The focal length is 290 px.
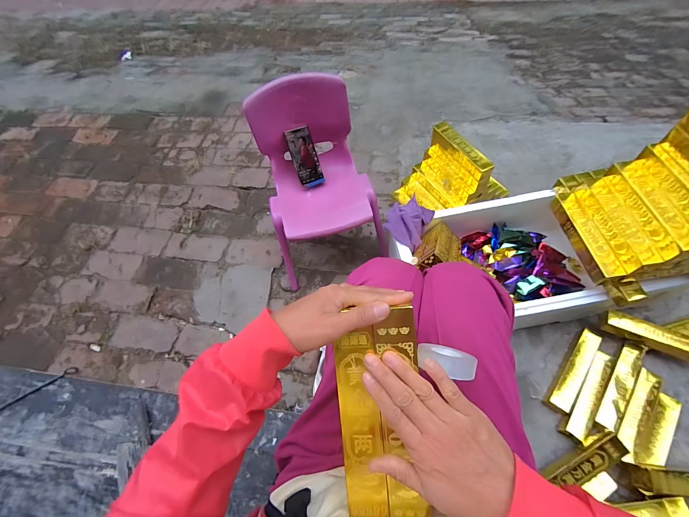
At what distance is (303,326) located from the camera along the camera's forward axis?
281mm

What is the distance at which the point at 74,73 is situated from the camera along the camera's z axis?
1.69 m

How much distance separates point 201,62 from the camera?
1770 mm

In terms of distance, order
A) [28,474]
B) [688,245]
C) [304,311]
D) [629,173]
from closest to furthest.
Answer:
[304,311], [688,245], [629,173], [28,474]

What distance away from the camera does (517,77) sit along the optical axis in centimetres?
143.0

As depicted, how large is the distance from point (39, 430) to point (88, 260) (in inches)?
22.01

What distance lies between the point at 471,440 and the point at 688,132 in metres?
0.72

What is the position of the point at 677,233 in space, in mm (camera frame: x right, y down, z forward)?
(630, -46, 556)

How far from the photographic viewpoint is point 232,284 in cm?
101.7

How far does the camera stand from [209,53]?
74.44 inches

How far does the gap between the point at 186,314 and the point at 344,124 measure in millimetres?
793

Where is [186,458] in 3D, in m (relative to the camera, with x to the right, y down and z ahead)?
(-0.133, 0.168, 0.248)

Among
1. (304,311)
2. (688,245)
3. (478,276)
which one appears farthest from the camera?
(688,245)

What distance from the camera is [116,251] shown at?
111.5cm

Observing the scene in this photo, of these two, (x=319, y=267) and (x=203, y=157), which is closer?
(x=319, y=267)

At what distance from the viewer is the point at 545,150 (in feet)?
3.56

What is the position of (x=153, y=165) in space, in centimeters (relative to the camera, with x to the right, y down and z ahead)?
(-84.0, -40.8, 129.4)

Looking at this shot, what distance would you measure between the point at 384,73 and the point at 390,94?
8.72 inches

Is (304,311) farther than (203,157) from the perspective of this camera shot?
No

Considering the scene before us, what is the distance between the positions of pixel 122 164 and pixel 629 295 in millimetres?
1780

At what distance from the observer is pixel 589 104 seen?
123.2cm

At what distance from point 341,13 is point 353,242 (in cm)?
212.3

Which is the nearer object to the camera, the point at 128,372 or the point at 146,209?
the point at 128,372
